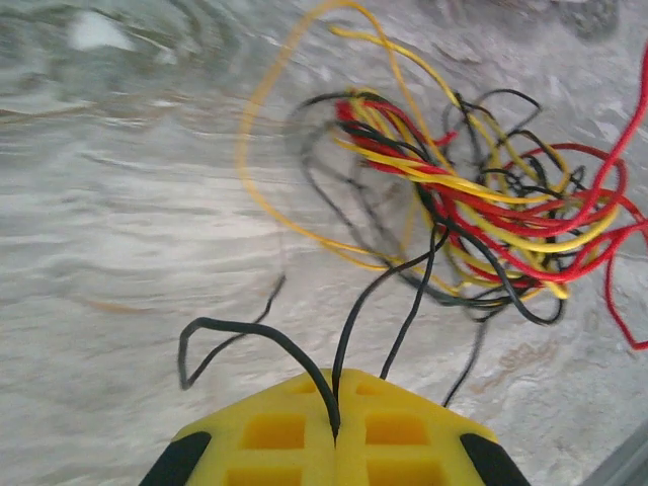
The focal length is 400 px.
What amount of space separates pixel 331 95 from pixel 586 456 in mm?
261

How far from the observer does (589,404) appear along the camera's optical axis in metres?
0.249

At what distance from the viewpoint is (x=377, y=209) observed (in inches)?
8.14

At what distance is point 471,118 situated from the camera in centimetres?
24.9

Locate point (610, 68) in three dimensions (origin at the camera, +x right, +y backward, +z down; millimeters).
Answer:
(244, -340, -152)

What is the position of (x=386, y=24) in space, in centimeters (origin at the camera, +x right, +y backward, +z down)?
(3.4, -23.4, -13.0)

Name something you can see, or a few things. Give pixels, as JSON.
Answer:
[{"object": "black cable", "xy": [269, 331]}]

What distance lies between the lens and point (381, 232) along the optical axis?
8.07 inches

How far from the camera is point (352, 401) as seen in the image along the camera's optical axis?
2.92 inches

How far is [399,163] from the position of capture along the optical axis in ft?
0.537

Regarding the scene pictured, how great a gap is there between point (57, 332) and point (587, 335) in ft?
0.970

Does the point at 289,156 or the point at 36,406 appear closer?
the point at 36,406

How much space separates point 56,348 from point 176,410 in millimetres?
48

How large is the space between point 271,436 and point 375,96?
0.181 metres

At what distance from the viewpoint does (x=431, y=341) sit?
0.206 meters

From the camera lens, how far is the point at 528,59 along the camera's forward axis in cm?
29.0

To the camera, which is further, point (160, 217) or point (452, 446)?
point (160, 217)

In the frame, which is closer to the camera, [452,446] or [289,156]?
[452,446]
